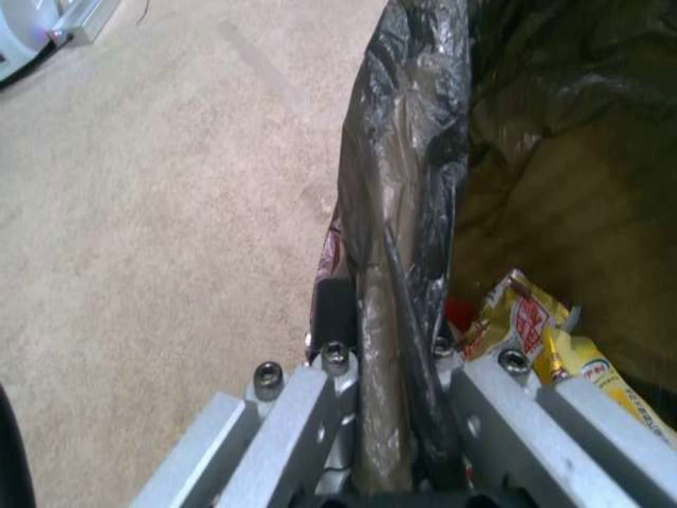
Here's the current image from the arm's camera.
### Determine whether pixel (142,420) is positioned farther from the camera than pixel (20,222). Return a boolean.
False

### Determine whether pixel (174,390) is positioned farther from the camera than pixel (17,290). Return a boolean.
False

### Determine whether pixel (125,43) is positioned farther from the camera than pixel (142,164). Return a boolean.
True

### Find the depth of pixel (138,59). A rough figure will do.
About 36 inches.

